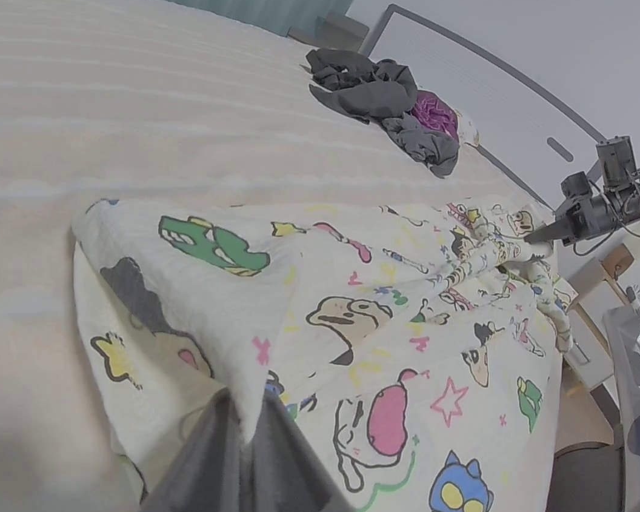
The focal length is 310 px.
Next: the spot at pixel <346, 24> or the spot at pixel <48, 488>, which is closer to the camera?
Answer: The spot at pixel <48, 488>.
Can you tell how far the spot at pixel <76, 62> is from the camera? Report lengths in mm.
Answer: 235mm.
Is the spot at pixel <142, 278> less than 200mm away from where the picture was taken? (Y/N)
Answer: Y.
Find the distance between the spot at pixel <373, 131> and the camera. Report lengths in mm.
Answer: 587mm.
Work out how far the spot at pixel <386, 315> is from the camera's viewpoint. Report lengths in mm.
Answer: 153mm.
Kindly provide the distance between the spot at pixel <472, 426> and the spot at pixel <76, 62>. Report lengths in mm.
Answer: 460mm.
